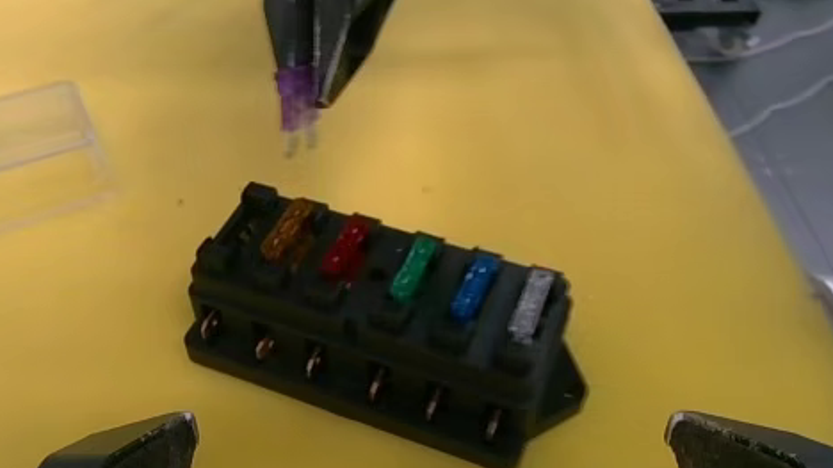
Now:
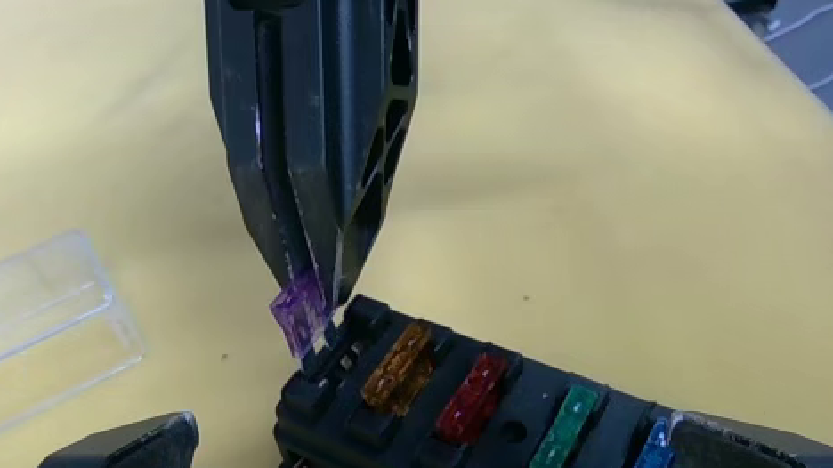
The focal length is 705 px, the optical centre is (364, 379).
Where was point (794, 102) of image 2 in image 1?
[689, 82]
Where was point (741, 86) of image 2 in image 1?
[650, 62]
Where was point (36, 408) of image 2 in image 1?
[17, 219]
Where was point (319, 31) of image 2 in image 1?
out of view
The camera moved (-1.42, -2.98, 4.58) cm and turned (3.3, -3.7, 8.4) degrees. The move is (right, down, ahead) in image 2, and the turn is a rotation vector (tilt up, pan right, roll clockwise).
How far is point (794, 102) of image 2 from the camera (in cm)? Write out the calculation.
Same point in image 1: (689, 82)
Lens distortion: small
Without the rotation = (689, 82) rotated by (-3.3, 3.7, -8.4) degrees = (692, 73)
Disparity in x = 692 - 794 = -102 px
Pixels from centre = 692 - 364 = 328 px
Depth = (focal length * move right - pixels from centre * move ahead) / disparity = (705 * (-1.42) - 328 * 4.58) / (-102) = (-1001.1 - 1502.24) / (-102) = -2503.34 / (-102) = 24.5 cm
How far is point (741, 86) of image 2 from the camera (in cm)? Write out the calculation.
Same point in image 1: (650, 62)
Lens distortion: small
Without the rotation = (650, 62) rotated by (-3.3, 3.7, -8.4) degrees = (649, 61)
Disparity in x = 649 - 741 = -92 px
Pixels from centre = 649 - 364 = 285 px
Depth = (focal length * move right - pixels from centre * move ahead) / disparity = (705 * (-1.42) - 285 * 4.58) / (-92) = (-1001.1 - 1305.3) / (-92) = -2306.4 / (-92) = 25.1 cm
